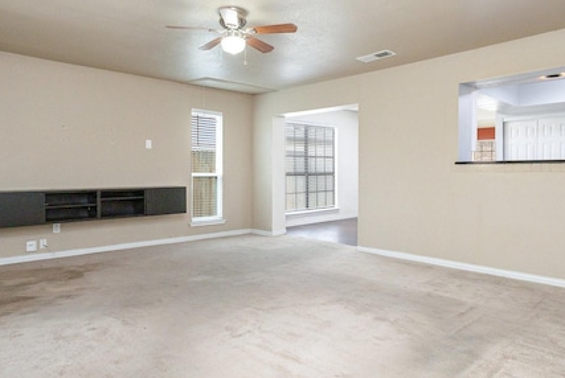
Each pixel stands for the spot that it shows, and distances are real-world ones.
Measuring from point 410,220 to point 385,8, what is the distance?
9.41ft

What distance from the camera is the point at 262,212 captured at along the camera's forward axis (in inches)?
289

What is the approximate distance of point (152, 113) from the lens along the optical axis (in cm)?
609

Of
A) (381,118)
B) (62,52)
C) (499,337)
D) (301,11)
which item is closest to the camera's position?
(499,337)

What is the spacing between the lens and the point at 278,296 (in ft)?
12.1

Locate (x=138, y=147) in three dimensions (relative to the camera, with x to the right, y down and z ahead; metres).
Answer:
(-2.21, -0.64, 5.94)

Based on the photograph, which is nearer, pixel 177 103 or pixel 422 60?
pixel 422 60

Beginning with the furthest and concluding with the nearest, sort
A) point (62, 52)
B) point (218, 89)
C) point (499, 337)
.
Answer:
1. point (218, 89)
2. point (62, 52)
3. point (499, 337)

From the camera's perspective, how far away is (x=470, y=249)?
476cm

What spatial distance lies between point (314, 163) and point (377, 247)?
3601 mm

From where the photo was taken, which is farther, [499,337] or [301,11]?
[301,11]

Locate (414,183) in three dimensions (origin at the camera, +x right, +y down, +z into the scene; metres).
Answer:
(1.75, -0.08, 5.25)

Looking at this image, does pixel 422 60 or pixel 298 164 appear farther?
pixel 298 164

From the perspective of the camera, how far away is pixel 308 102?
6.50m

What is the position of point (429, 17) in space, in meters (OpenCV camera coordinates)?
(1.36, -1.60, 3.64)

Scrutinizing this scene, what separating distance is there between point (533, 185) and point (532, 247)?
2.18 feet

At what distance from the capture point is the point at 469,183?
476 cm

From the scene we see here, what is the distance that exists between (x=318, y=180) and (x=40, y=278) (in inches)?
238

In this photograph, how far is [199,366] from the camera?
2.36m

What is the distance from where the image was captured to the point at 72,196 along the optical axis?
5.33 meters

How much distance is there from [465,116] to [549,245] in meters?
1.72

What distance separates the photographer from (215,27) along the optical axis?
12.5 feet

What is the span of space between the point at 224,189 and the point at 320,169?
9.30 ft
